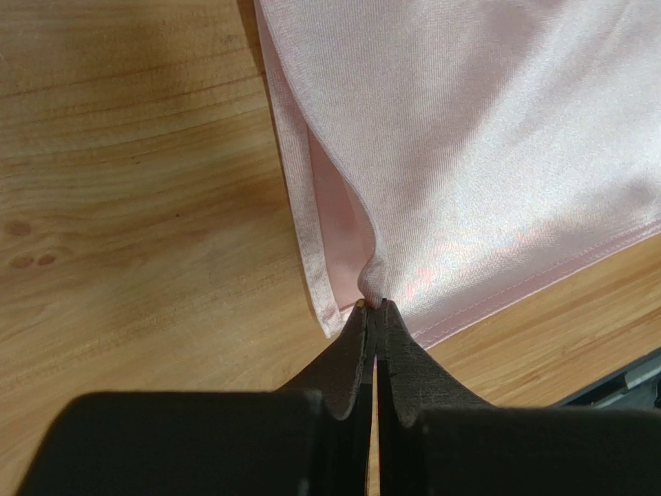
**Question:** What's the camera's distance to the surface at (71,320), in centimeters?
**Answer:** 14.4

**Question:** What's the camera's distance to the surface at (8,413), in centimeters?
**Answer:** 15.8

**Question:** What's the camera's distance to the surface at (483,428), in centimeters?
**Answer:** 3.1

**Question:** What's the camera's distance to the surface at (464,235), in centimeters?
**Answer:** 18.1

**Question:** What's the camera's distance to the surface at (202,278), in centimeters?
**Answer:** 15.0

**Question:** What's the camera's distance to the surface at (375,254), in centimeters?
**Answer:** 16.2

